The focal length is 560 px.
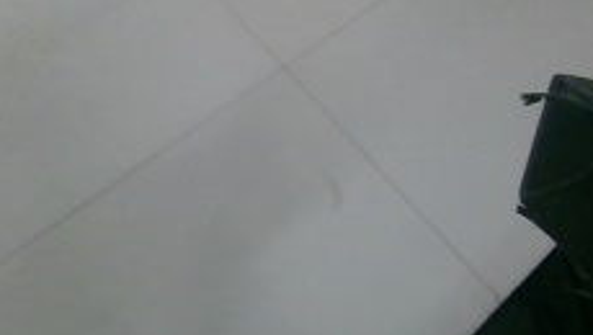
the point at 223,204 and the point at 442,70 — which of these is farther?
the point at 442,70

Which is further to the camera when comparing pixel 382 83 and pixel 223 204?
pixel 382 83

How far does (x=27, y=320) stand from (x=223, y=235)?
0.211 ft

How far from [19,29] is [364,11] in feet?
0.438

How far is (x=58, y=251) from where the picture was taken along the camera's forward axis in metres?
0.165

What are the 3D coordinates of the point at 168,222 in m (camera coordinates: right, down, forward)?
(-0.041, 0.018, 0.177)

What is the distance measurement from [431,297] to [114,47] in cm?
13.8

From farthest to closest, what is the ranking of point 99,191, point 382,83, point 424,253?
point 382,83 > point 424,253 > point 99,191

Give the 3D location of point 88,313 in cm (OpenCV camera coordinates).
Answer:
(-6.2, 4.3, 16.1)

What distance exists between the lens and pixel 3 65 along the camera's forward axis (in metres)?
0.182

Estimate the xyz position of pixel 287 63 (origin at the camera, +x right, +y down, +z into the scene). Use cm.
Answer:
(-0.4, -3.9, 21.0)

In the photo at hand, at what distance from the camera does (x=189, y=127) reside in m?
0.191

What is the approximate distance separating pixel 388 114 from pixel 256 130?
0.050 metres

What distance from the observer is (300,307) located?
17.8cm

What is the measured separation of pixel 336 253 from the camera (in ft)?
0.615

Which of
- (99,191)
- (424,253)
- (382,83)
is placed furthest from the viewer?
(382,83)

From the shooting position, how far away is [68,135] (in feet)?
0.587

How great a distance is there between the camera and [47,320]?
157mm

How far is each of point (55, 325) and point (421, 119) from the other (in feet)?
0.473

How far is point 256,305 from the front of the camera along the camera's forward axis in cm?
17.5

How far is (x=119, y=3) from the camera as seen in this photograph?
0.203 metres

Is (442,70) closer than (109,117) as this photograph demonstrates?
No
